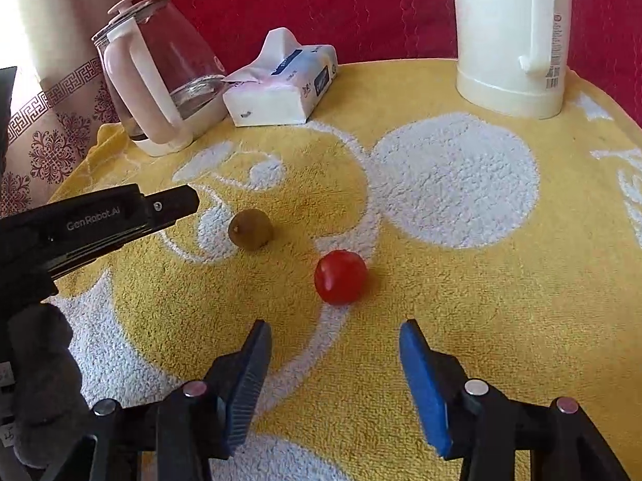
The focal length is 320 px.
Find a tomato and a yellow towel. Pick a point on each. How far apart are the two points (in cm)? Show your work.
Tomato: at (340, 274), depth ~ 15.8 cm
Yellow towel: at (552, 253), depth ~ 15.8 cm
Difference across the image ~ 12.9 cm
Depth difference = 15.8 - 15.8 = 0.0 cm
Total distance = sqrt(difference across the image**2 + depth difference**2) = sqrt(12.9**2 + 0.0**2) = 12.9 cm
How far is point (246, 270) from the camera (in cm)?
19.8
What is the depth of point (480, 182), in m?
0.20
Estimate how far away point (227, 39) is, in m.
0.64
